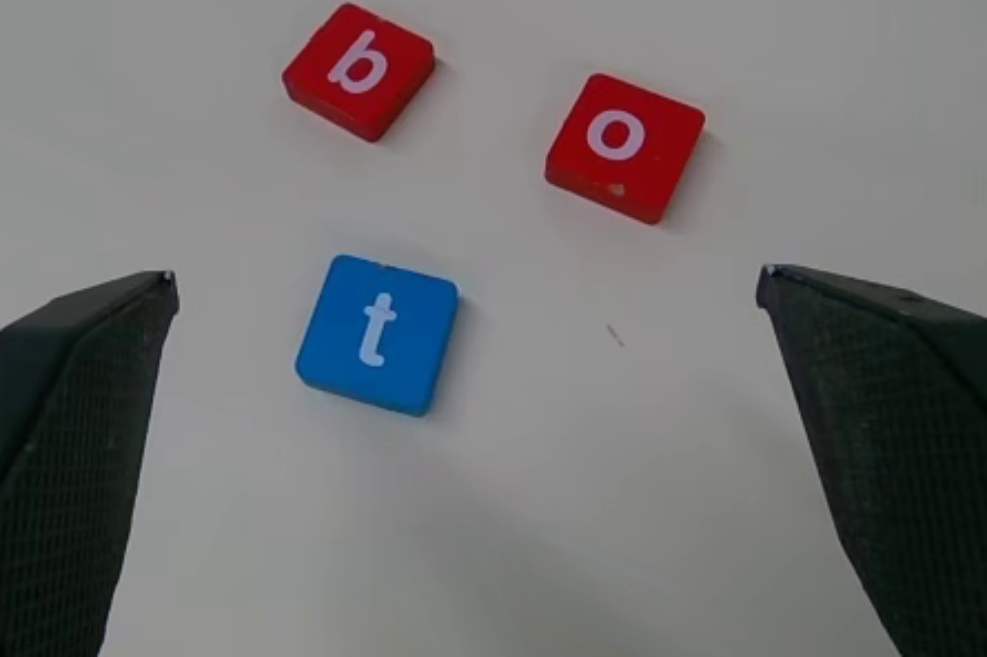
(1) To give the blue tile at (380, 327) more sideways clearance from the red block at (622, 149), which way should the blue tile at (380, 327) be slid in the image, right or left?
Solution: Left
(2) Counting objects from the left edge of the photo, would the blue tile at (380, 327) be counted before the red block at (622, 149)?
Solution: Yes
